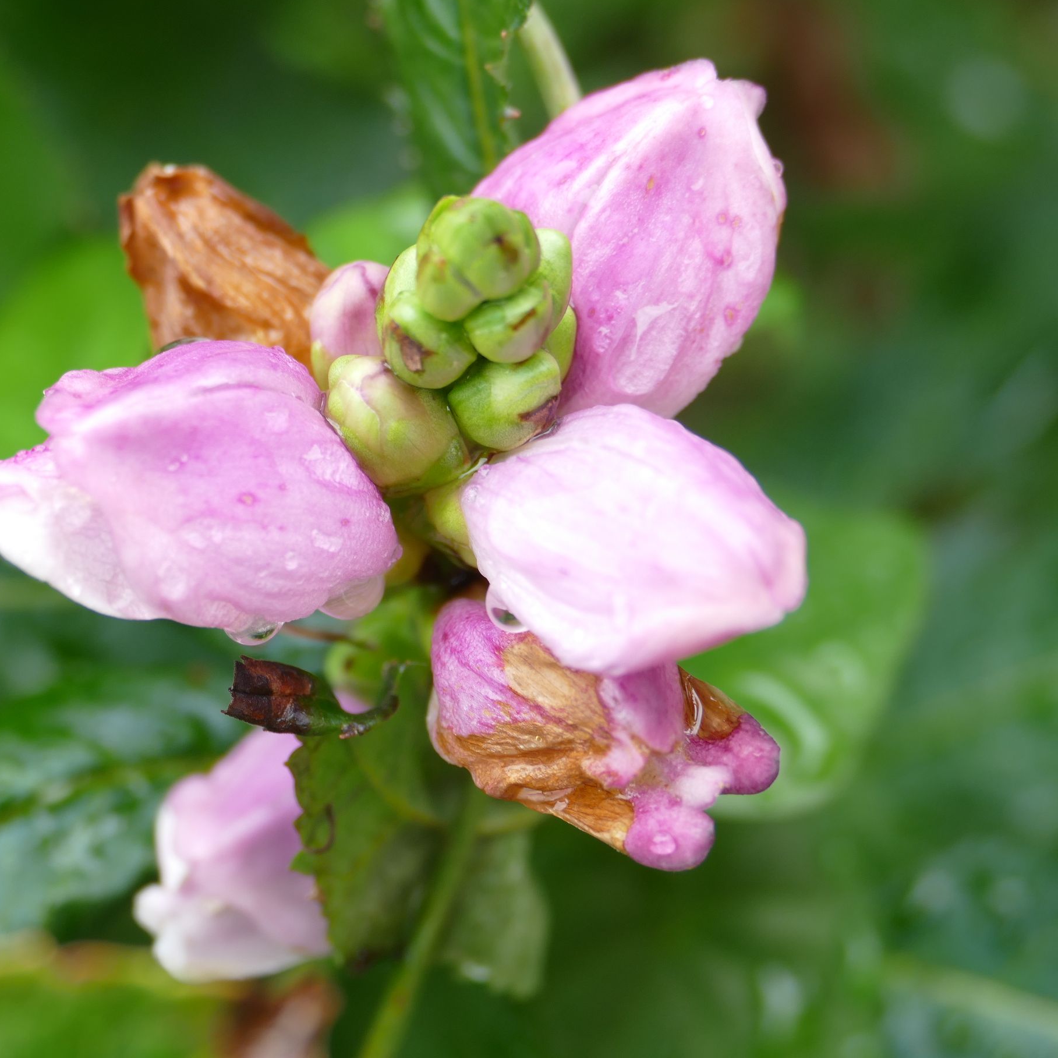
Need depth of the magenta flower near <188, 495> from the camera. Use cm.
Answer: ~12 cm
How far does the camera sit from the flower cluster near <466, 472>? Use cm.
Answer: ~14 cm
I need to know if the green bud scale near <394, 427> is closer than 9.4 cm to the camera. Answer yes or no.
Answer: No
Guess how far the cluster of green buds near <459, 354> is from the lens. Use cm.
Answer: ~13 cm
How distant is the flower cluster near <466, 472> from the magenta flower near <188, 495>? Use cm.
Answer: ~2 cm
From this vantage point, how far off is the spot at pixel <34, 832>? Use cm.
Answer: ~18 cm
Checking: how far is the spot at pixel <52, 757> from my camera right now? Use cm.
Answer: ~18 cm
Can you measure the spot at pixel <52, 757> to the cluster of green buds near <459, 354>? Use cm.
Answer: ~7 cm
